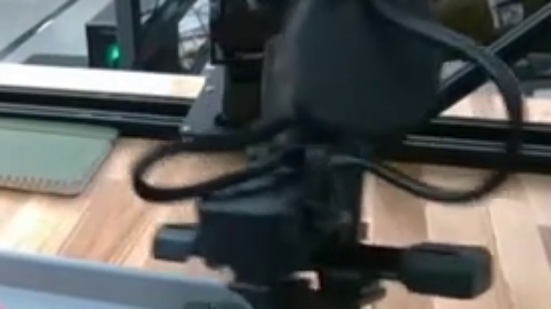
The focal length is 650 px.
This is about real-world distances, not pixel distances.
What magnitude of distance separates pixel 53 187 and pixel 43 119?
0.15 metres

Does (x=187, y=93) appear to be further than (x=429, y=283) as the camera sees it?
Yes

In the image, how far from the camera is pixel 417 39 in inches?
11.05

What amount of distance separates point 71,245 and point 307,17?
13.48 inches

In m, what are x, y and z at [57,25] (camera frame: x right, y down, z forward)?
(-1.374, -0.816, 3.999)

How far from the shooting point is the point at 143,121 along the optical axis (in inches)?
28.15

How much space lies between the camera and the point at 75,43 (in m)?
3.69

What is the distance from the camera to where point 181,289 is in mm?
468

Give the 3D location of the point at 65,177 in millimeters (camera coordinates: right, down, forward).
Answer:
(-207, 22, 616)

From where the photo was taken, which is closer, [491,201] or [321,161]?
[321,161]

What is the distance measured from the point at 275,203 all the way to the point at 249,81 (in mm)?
388

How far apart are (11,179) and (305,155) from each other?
0.41 metres

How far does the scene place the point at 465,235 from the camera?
576 millimetres

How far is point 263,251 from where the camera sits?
304 millimetres

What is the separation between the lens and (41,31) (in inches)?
152.87

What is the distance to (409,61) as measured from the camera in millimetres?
281

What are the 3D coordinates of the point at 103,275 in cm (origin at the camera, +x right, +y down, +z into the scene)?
(-13.0, 9.1, 47.2)

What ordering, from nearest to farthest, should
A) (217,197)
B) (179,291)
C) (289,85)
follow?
1. (289,85)
2. (217,197)
3. (179,291)

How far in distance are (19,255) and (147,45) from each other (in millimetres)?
1548

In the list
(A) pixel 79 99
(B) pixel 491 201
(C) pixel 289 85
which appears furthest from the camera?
(A) pixel 79 99

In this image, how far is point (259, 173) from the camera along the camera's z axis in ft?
1.04

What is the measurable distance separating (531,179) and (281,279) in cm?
42.5

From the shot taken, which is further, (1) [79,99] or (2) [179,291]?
(1) [79,99]
